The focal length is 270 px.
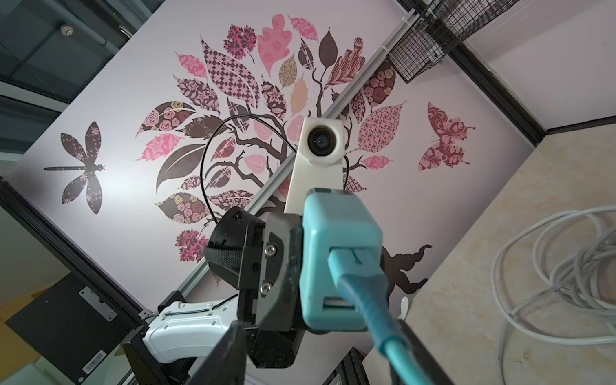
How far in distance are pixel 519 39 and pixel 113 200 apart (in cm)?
103.6

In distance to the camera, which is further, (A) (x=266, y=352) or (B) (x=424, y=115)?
(B) (x=424, y=115)

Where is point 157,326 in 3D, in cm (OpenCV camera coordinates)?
(-21.0, 17.3, 39.8)

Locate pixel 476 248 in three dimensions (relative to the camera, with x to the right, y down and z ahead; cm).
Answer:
(37.6, 11.7, 60.7)

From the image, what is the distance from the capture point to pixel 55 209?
2.309 feet

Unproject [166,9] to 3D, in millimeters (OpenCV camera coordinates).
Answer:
(-359, -437, 688)

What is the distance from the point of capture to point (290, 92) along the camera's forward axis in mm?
712

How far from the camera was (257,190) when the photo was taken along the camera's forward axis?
28.40 inches

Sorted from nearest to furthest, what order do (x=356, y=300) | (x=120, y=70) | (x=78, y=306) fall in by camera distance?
(x=356, y=300), (x=120, y=70), (x=78, y=306)

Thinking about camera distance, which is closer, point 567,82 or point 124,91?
point 567,82

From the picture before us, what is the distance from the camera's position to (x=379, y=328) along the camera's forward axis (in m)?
0.064

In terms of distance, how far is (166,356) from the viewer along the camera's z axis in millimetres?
388

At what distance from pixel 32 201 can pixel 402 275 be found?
0.959 m

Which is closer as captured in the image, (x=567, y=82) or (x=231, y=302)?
(x=231, y=302)

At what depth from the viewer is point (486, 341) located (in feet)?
1.467

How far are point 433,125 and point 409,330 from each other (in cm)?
74.6

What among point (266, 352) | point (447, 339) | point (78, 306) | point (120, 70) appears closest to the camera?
point (266, 352)

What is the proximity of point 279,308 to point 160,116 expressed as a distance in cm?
70.8

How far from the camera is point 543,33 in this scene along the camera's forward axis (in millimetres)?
544

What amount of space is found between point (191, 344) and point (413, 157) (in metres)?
0.631

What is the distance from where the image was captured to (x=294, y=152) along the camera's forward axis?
0.676m

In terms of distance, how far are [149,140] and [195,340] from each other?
525 millimetres

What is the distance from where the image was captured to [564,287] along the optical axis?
15.24 inches
